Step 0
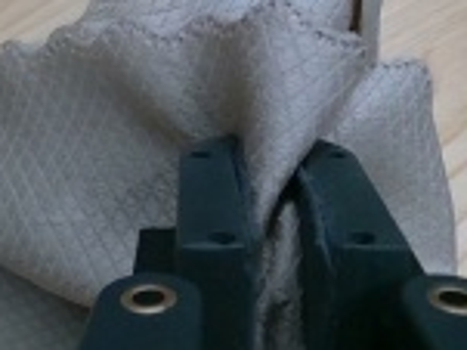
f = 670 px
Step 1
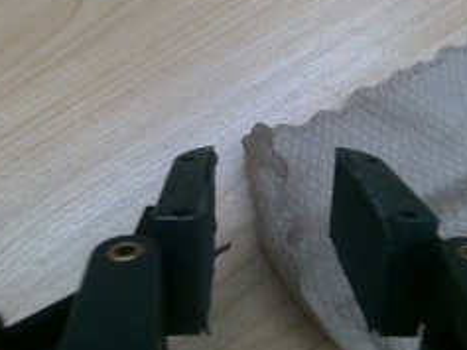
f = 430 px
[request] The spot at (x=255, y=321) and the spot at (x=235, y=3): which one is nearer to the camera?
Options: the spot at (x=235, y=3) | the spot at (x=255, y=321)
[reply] the spot at (x=255, y=321)
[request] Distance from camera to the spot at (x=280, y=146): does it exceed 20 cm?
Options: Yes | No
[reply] No
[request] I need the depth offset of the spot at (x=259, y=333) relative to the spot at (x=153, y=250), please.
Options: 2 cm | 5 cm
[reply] 5 cm
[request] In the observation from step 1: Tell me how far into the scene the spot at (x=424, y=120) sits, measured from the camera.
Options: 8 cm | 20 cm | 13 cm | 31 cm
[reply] 13 cm
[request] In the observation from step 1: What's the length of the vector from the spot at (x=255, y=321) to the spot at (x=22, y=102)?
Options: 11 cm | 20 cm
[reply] 11 cm
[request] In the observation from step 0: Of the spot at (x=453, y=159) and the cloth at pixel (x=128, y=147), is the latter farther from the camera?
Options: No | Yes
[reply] No
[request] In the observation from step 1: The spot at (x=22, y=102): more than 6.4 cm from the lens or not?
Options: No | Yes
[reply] Yes
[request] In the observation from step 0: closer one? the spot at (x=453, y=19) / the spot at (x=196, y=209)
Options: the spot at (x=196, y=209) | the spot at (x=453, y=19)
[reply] the spot at (x=196, y=209)
